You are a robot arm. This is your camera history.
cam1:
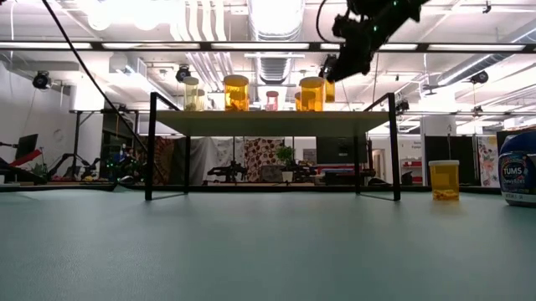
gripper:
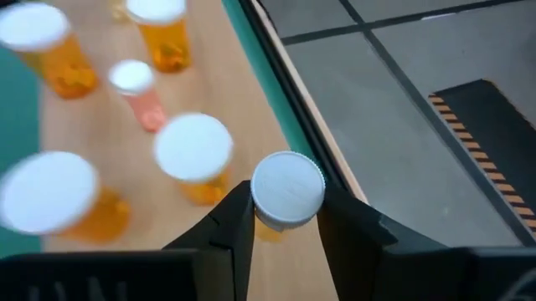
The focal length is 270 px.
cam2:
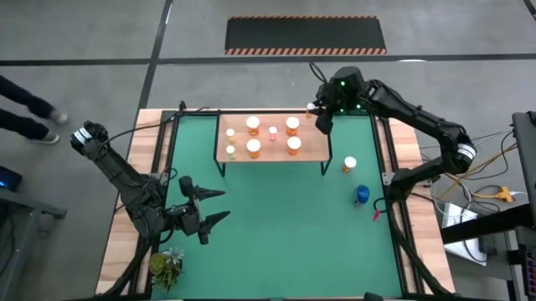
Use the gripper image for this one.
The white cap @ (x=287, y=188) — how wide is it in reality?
I'd say 2.6 cm.
